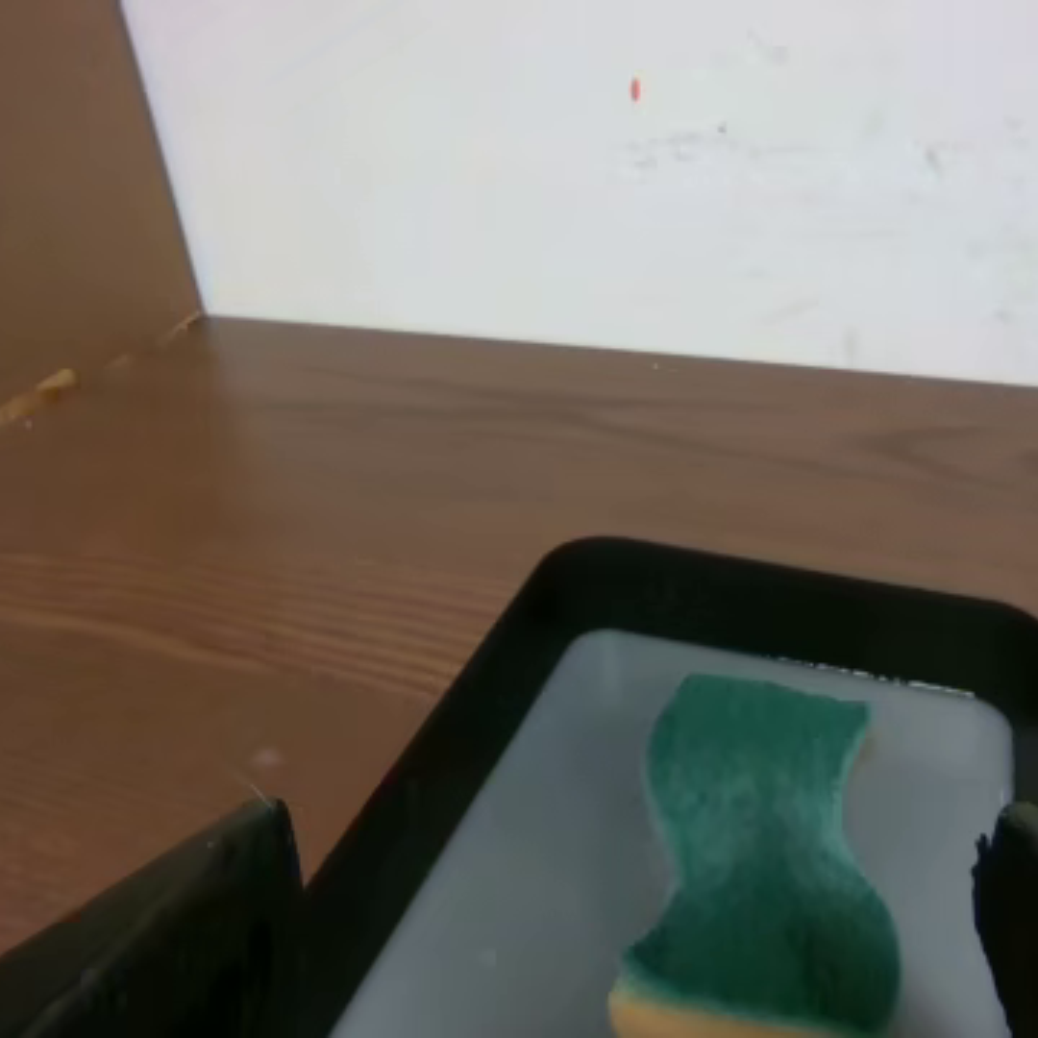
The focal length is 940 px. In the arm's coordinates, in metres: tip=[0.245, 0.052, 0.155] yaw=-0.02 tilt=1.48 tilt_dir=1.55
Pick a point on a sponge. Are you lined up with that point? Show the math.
Sponge: at (765, 961)
Where the gripper would land if lowered straight down: below the picture
Offset right in the picture ≈ 0.030 m
Offset up in the picture ≈ 0.075 m
Picture right, in the arm's axes = (cos(yaw), sin(yaw)) = (cos(-0.02), sin(-0.02)) = (1.000, -0.020)
Picture up, in the arm's axes = (-sin(yaw), cos(yaw)) = (0.020, 1.000)
Move = offset right × picture right + offset up × picture up = 0.030 × (1.000, -0.020) + 0.075 × (0.020, 1.000) = (0.032, 0.074) m
Target = tip + move = (0.245, 0.052) + (0.032, 0.074) = (0.277, 0.126) m
Distance to move = √(0.032² + 0.074²) = 0.081 m
Lined up (within 0.02 m)? 0.081 ≥ 0.02, so no
